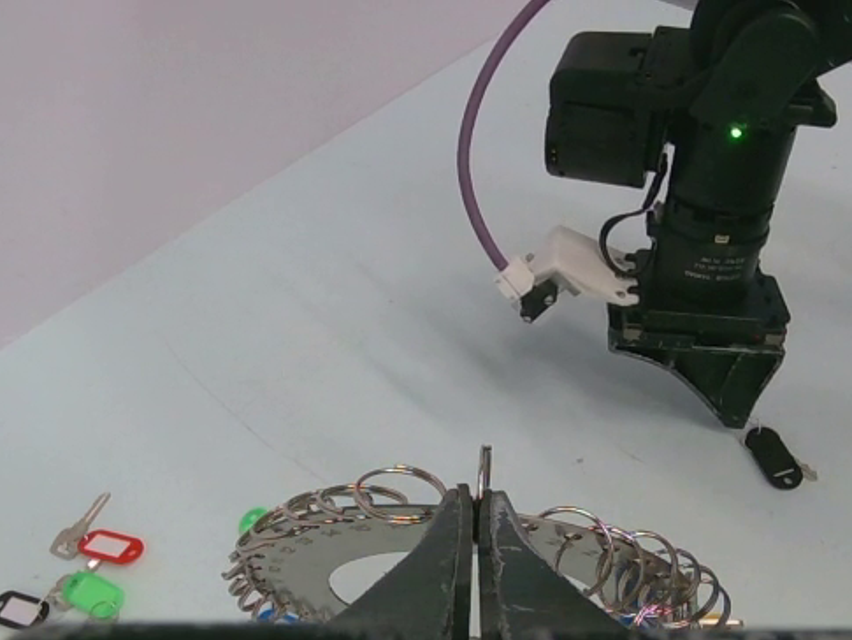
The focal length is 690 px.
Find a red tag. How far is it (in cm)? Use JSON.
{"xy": [104, 545], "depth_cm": 47.1}
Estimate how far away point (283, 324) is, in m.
0.58
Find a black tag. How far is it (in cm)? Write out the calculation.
Location: (772, 454)
Edges: (755, 430), (794, 488)
Span in pixels = √((794 − 755)² + (488 − 430)²) = 70 px
Real span ≈ 4.4 cm
Depth = focal length × real span ÷ span in pixels = 690 × 4.4 ÷ 70 = 43.4 cm
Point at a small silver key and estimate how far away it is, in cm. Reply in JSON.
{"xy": [65, 545], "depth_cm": 48.2}
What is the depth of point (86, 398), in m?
0.56
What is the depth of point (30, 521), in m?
0.50
